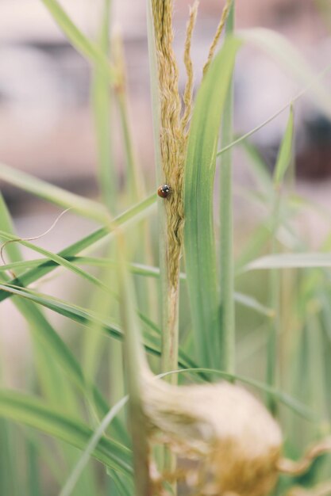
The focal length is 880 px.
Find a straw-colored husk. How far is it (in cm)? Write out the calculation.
Position in the image: (217, 436)
Endpoints: (145, 384), (275, 479)
Size in the image = √((275 - 145)² + (479 - 384)²) = 161 px
Physical size ≈ 5.1 cm
Distance = focal length × physical size / size in the image = 880 × 5.1 / 161 = 27.9 cm
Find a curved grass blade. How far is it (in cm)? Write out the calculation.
Position in the image: (203, 205)
Endpoints: (201, 362), (227, 41)
Size in the image = √((227 - 201)² + (362 - 41)²) = 322 px
Physical size ≈ 13.4 cm
Distance = focal length × physical size / size in the image = 880 × 13.4 / 322 = 36.6 cm
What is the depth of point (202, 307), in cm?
40.3
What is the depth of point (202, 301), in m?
0.400
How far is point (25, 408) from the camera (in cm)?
34.8
